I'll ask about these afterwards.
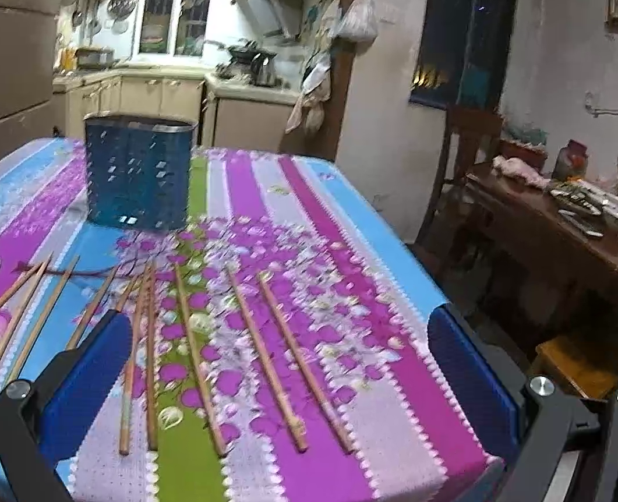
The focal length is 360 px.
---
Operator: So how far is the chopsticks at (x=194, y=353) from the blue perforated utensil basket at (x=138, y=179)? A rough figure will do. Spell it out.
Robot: twenty-four centimetres
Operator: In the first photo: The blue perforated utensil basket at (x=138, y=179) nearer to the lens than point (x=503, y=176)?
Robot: yes
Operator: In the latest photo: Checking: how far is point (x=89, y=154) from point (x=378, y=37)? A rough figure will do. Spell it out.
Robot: one hundred fifty-one centimetres
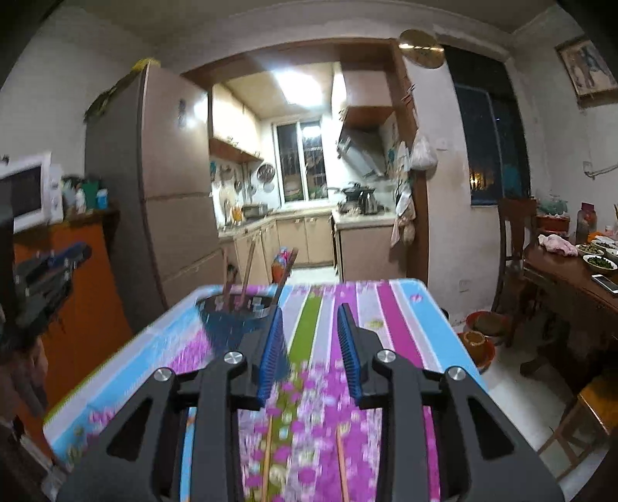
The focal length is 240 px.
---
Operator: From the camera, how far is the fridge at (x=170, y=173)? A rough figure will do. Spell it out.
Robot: ninety-two centimetres
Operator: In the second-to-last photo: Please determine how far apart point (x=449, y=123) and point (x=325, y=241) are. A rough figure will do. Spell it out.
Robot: one hundred sixty-five centimetres
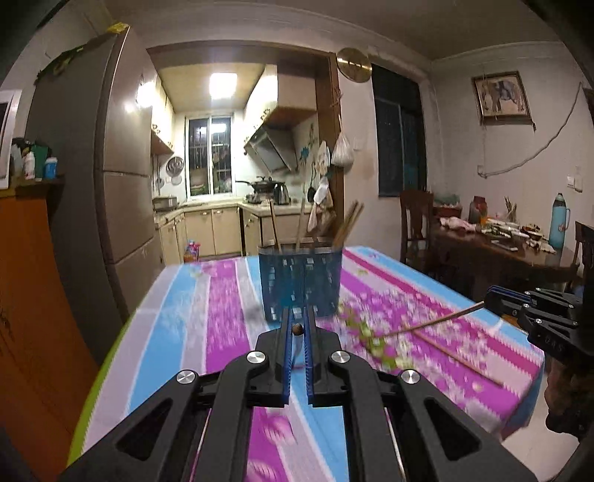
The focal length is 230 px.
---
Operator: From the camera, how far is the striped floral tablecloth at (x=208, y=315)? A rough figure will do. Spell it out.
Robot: forty-three centimetres
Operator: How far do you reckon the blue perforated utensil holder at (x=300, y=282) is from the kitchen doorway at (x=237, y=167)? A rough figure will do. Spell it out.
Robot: three hundred forty-one centimetres
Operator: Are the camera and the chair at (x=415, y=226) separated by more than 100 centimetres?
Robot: yes
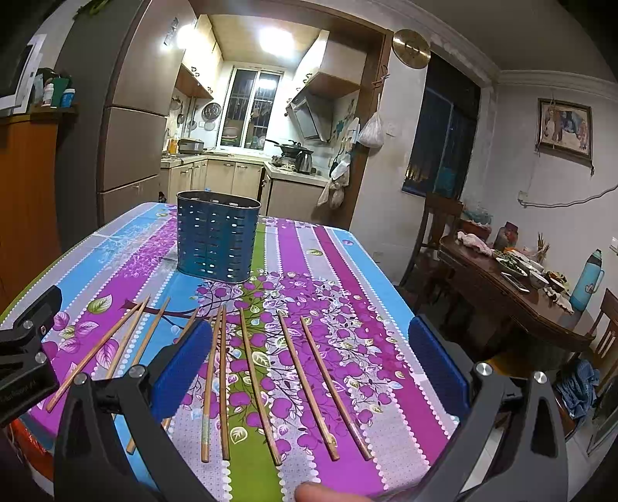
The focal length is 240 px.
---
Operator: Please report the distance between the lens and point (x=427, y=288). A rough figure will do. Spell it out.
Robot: one hundred sixty-eight centimetres
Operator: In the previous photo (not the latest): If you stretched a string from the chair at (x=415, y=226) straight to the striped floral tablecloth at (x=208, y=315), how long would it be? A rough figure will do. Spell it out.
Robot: two hundred three centimetres
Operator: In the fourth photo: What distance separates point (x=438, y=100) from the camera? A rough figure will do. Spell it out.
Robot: one hundred forty-six centimetres
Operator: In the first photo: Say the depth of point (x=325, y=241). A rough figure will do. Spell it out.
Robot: fifty-one centimetres
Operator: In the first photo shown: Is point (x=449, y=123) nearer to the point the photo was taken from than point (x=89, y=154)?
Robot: no
